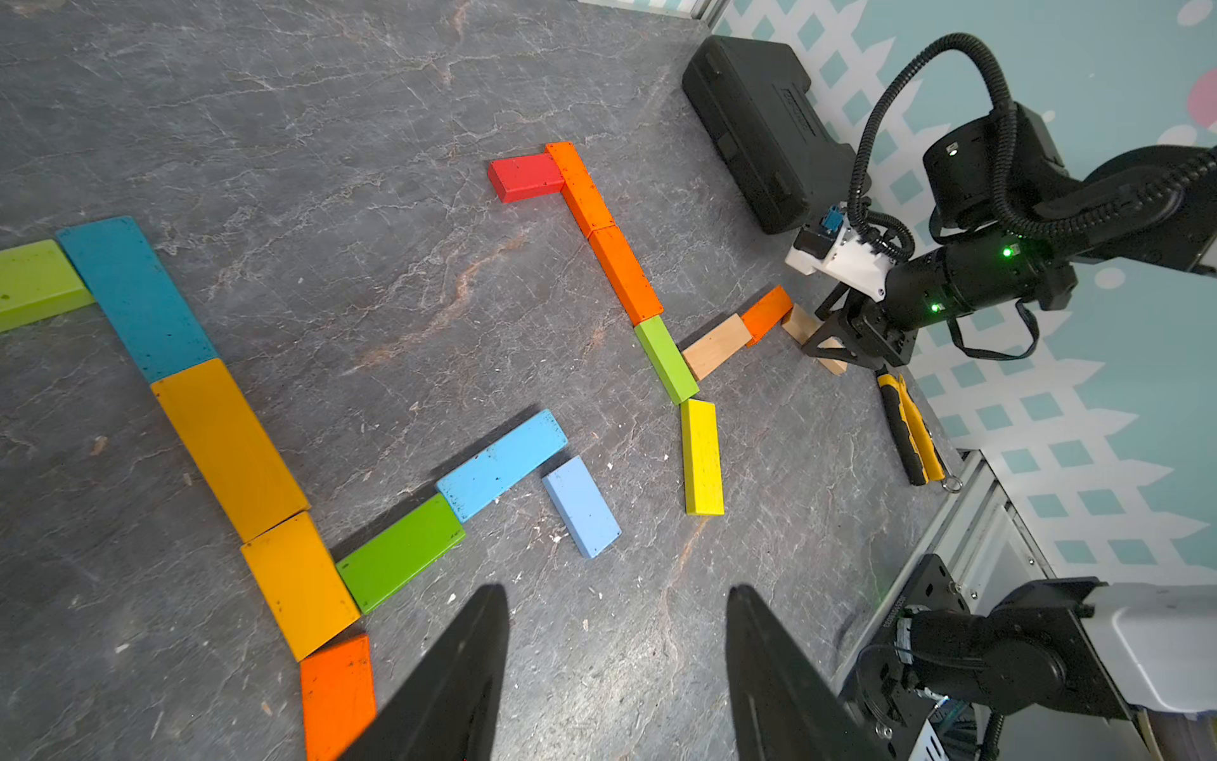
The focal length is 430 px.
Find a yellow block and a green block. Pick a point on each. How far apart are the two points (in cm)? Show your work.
Yellow block: pixel (238, 461), depth: about 21.8 cm
Green block: pixel (378, 569), depth: about 22.9 cm
Difference across the image: about 8.7 cm
Depth difference = 22.9 - 21.8 = 1.1 cm
Straight-line distance = sqrt(difference across the image^2 + depth difference^2) = sqrt(8.7^2 + 1.1^2) = 8.8 cm
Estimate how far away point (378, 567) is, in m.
0.23
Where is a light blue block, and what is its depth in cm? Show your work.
Location: (475, 484)
Edge pixels: (448, 503), (558, 425)
Size in pixels = sqrt((558 - 448)^2 + (503 - 425)^2) = 135 px
Real size: about 8.4 cm
Depth = focal length * real size / size in pixels = 430 * 8.4 / 135 = 26.8 cm
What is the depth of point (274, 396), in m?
0.25
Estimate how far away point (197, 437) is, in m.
0.21
